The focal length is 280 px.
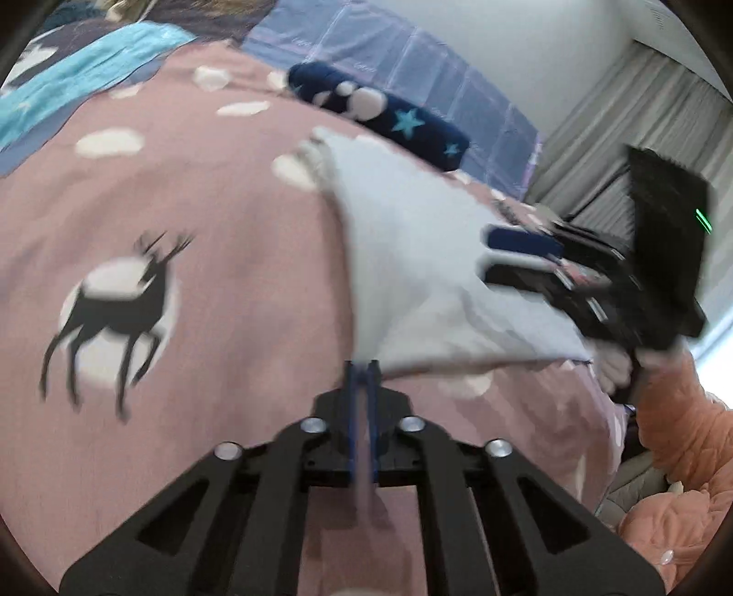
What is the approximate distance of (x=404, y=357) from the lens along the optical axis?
148mm

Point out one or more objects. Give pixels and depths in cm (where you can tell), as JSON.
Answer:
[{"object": "checked blue sheet", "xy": [435, 60], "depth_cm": 83.2}, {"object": "pale grey small garment", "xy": [412, 256], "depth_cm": 20.3}, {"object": "pink bedspread", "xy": [206, 206], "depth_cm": 15.4}, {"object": "orange fleece sleeve", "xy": [677, 440]}]

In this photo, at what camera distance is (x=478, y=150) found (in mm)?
1085

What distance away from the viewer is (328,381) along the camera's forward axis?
0.124m

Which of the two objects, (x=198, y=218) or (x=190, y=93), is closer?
(x=198, y=218)

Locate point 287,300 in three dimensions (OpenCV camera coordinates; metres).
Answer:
(-0.039, 0.001, 0.141)

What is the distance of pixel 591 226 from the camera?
1.131 meters

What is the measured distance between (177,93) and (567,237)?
0.483 meters

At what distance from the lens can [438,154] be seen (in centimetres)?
45.2

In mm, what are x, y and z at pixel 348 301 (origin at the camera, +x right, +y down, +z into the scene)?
(-9, 2, 159)

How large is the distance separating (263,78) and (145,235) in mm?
531

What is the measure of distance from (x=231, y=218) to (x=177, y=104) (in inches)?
9.94

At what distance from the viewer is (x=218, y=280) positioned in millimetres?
129

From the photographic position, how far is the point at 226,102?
292 millimetres

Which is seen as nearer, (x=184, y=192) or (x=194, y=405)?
(x=194, y=405)

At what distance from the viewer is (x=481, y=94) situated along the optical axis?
0.969 m

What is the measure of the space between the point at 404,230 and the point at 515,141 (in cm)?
141.0

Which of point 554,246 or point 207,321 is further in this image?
point 554,246
